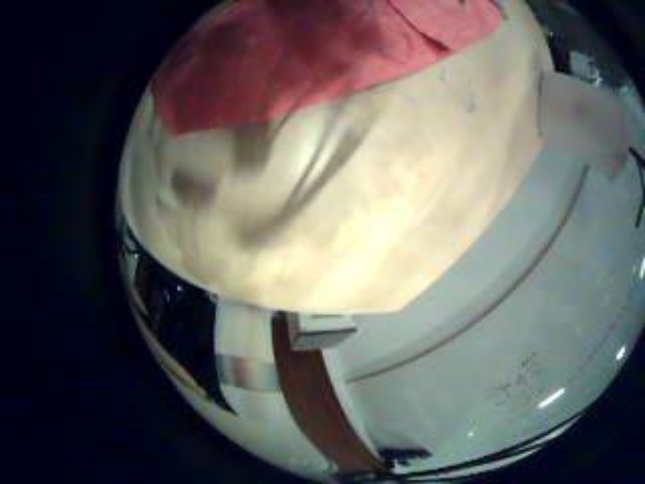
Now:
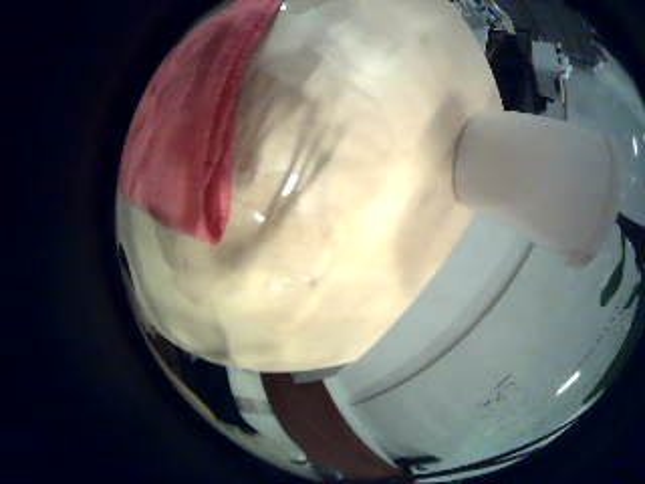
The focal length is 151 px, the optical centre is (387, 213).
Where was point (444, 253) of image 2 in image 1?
[521, 175]
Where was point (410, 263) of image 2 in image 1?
[510, 159]
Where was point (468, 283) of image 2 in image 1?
[503, 251]
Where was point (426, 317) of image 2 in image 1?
[454, 285]
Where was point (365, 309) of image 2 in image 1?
[471, 199]
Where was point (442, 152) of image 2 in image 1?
[534, 79]
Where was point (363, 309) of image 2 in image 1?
[470, 198]
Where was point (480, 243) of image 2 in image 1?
[518, 213]
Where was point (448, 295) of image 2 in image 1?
[481, 262]
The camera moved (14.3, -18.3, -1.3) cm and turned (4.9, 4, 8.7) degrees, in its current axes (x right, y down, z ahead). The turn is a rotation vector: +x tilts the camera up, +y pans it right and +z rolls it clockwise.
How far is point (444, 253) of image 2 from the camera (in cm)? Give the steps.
Same point in image 1: (521, 175)
Lens distortion: too large to triangulate
Estimated depth ~ 29.6 cm
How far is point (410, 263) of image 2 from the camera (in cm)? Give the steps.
Same point in image 1: (510, 159)
Lens distortion: too large to triangulate
Estimated depth ~ 23.7 cm
